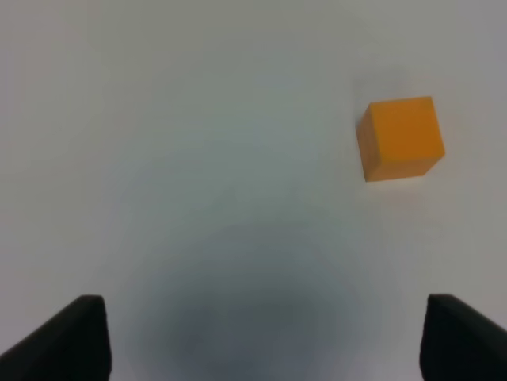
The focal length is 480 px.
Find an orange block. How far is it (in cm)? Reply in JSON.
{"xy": [398, 131], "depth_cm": 30.0}
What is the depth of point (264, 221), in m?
0.315
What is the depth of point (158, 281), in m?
0.300
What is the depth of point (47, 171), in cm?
32.2
